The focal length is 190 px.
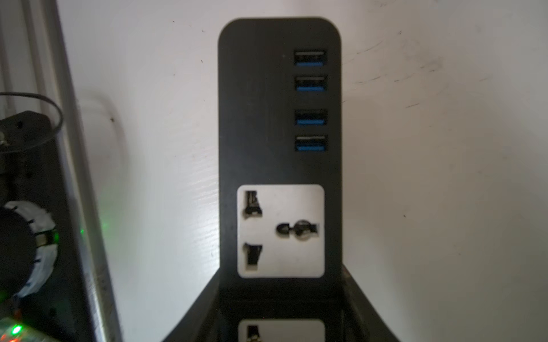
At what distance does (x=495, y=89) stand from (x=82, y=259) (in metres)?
0.35

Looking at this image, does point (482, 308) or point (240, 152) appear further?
point (482, 308)

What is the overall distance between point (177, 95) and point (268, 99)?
0.13 m

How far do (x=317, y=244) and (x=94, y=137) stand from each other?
0.667ft

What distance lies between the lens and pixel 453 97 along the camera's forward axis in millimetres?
154

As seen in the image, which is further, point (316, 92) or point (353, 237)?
point (353, 237)

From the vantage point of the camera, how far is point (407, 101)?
6.11 inches

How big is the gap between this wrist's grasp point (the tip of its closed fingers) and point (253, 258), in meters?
0.03

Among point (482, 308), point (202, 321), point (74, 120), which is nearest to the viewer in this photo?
point (202, 321)

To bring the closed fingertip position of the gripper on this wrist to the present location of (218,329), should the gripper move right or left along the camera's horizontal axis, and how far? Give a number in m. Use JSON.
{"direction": "left", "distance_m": 0.023}

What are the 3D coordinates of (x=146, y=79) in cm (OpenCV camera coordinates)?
(-11.4, -7.2, 16.7)

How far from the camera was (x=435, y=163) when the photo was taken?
5.93 inches

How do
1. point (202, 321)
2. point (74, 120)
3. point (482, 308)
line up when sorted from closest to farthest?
point (202, 321)
point (482, 308)
point (74, 120)

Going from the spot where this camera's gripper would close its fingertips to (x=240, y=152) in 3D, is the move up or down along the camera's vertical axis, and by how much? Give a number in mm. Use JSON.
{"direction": "up", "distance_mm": 56}

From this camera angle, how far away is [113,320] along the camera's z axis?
154mm

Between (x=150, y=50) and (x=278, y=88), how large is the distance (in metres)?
0.16

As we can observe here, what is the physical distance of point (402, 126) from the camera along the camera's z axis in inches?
6.06

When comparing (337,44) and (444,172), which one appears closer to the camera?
(337,44)

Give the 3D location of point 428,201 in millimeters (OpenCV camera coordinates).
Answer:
(117, 24, 149)

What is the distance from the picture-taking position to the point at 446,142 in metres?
0.15

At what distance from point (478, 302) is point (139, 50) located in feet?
1.09

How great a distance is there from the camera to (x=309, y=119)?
0.08 metres

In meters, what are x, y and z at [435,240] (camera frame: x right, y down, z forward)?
(0.121, 0.052, 0.146)

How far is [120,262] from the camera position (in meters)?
0.16

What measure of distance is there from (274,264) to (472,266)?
16.8 centimetres

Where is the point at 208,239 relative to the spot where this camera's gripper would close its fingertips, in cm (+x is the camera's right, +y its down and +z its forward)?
(-5.6, 0.3, 6.0)

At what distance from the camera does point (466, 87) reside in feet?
0.51
